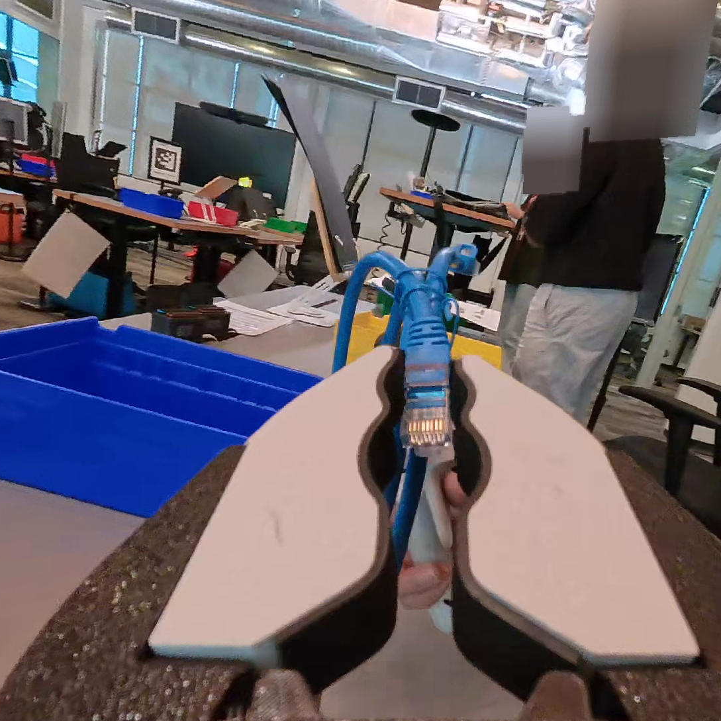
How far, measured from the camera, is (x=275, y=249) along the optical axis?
522.4cm

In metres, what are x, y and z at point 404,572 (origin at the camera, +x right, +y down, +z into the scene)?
(0.023, 0.107, 0.258)

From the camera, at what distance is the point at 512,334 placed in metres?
1.83

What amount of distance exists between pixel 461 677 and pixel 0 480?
41.4 centimetres

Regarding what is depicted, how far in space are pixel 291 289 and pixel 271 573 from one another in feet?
5.88

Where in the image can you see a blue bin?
(98,400)

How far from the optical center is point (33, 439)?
46.7 centimetres

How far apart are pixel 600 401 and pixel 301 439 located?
92.41 inches

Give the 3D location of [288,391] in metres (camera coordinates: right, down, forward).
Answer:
(-0.077, 0.039, 0.625)

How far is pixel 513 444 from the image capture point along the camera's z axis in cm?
9.1

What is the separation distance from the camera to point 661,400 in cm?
121.8

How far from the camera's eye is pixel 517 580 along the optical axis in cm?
6.6

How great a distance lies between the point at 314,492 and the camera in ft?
0.28

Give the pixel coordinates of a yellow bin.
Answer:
[363, 334]

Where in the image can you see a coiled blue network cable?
[425, 372]

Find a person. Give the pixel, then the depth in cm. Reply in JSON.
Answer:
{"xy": [580, 262], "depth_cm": 139.3}

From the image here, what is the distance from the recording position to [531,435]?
0.305 ft
